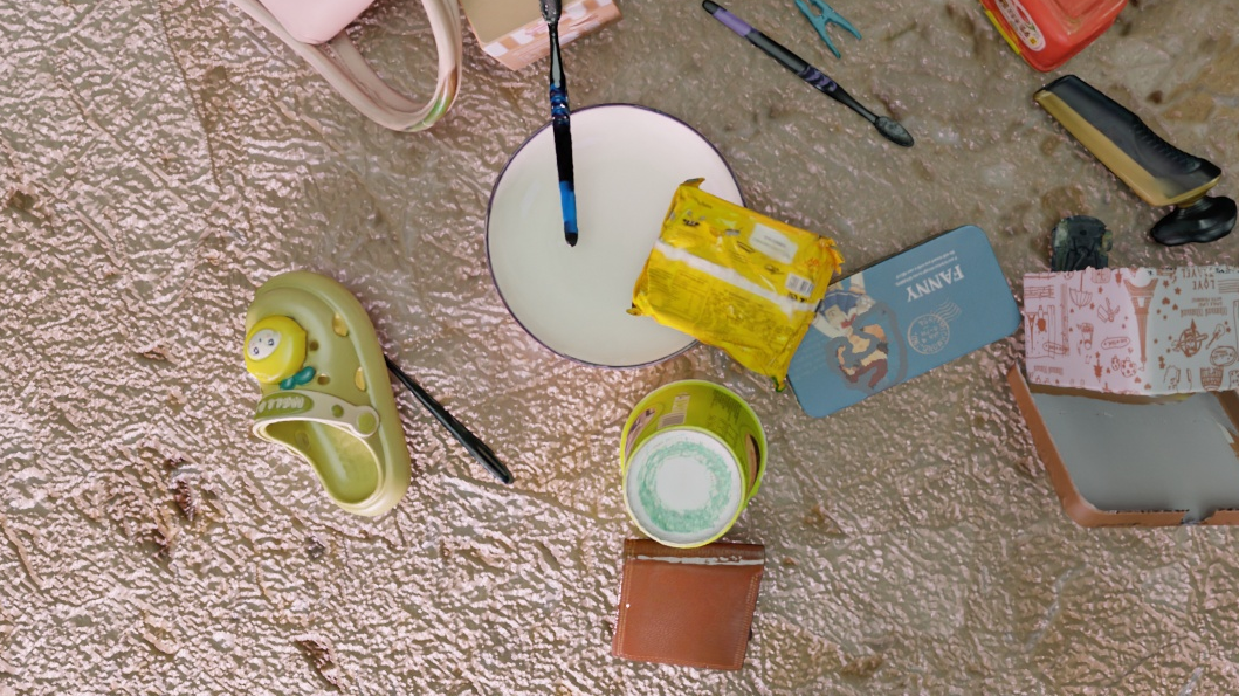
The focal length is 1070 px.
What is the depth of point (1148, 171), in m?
0.744
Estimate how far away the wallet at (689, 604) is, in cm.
77.2
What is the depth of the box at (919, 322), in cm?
77.4
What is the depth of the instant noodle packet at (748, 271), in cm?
73.2
